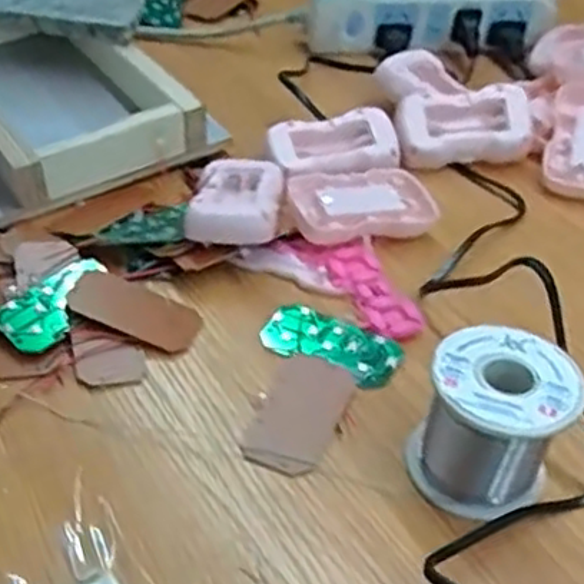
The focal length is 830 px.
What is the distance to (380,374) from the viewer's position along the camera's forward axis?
446 millimetres

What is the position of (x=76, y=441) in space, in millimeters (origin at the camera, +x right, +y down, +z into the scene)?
(-107, 74, 399)

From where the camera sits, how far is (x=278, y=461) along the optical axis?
0.397 metres

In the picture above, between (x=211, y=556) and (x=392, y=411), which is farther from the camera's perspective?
(x=392, y=411)

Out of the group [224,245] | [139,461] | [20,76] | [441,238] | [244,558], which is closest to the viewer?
[244,558]

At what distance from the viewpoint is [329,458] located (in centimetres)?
39.9

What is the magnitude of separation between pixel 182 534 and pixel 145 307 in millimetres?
153

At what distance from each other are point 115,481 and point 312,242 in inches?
8.03

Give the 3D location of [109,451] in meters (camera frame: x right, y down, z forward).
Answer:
(-0.089, 0.078, 0.397)

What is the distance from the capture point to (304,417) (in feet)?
1.364

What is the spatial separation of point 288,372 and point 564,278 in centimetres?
18.7

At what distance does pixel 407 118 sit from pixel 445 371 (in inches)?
10.77

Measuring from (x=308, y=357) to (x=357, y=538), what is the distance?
0.113m

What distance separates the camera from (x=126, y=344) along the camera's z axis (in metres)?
0.448

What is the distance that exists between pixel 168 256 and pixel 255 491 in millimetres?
169

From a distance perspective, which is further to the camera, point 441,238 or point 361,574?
point 441,238

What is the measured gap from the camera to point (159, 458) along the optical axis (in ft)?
1.288

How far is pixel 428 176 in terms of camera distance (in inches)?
23.37

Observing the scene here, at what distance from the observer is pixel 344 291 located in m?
0.493

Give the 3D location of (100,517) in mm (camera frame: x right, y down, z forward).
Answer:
(-87, 103, 365)

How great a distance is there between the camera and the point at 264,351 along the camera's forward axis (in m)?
0.454

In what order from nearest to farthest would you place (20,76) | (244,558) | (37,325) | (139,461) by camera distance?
(244,558) < (139,461) < (37,325) < (20,76)

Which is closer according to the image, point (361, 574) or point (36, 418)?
point (361, 574)
